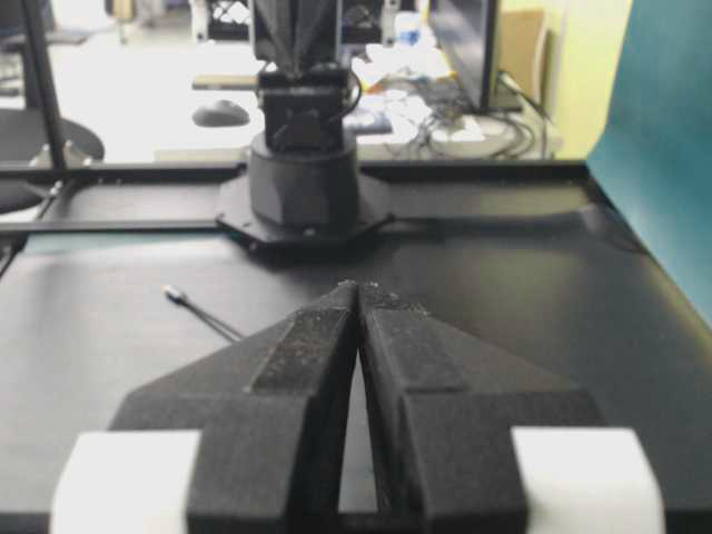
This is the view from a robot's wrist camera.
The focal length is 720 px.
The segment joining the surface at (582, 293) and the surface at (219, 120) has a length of 25 inches.
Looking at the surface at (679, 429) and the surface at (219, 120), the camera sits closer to the surface at (679, 429).
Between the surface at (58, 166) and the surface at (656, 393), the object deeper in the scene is the surface at (58, 166).
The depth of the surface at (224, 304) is 24 inches.
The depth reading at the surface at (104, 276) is 25 inches.
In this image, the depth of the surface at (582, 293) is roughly 26 inches.
